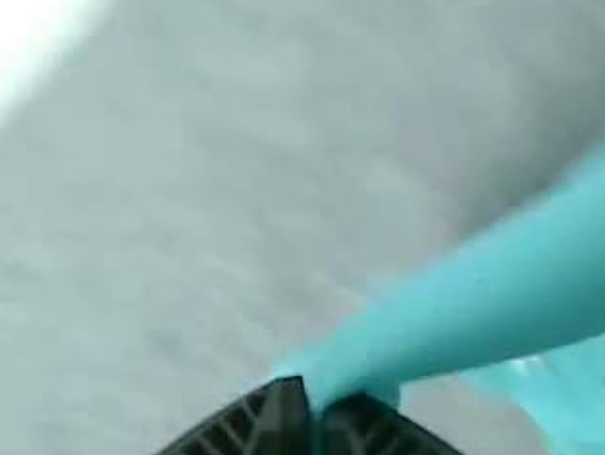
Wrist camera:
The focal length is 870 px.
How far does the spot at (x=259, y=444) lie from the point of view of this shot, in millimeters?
Looks like 114 mm.

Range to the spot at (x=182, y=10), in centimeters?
Close to 45.9 cm.

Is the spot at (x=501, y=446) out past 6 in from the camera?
yes

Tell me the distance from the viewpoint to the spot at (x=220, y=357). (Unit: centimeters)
Around 40.5 cm.

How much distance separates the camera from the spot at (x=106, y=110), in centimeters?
47.5 cm or so.

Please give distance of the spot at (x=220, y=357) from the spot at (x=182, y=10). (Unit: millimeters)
182 mm

